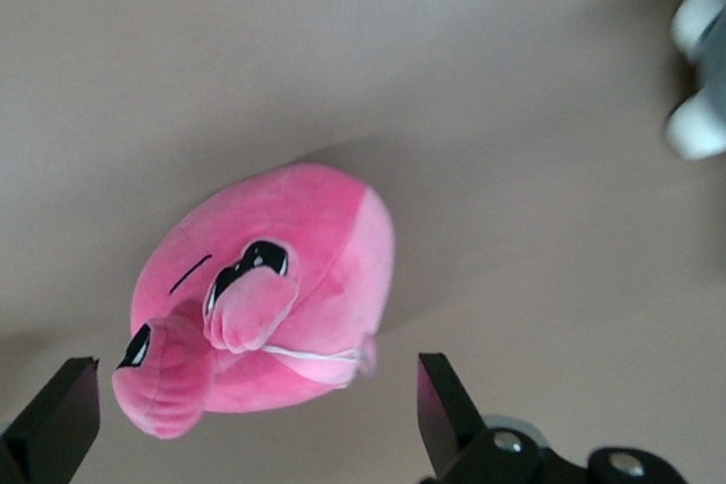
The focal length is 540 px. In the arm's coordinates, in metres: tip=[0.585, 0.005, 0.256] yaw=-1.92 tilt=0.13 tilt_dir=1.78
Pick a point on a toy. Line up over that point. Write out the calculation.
Toy: at (260, 294)
Where the gripper would land: (291, 255)
Offset right in the picture ≈ -0.011 m
Offset up in the picture ≈ -0.010 m
Picture right, in the arm's axes = (cos(yaw), sin(yaw)) = (cos(-1.92), sin(-1.92)) = (-0.342, -0.940)
Picture up, in the arm's axes = (-sin(yaw), cos(yaw)) = (0.940, -0.342)
Move = offset right × picture right + offset up × picture up = -0.011 × (-0.342, -0.940) + (-0.010) × (0.940, -0.342) = (-0.006, 0.014) m
Goal = tip + move = (0.585, 0.005) + (-0.006, 0.014) = (0.579, 0.019) m
Length of the move = √((-0.006)² + 0.014²) = 0.015 m
Already lined up (within 0.02 m)? 0.015 < 0.02, so yes
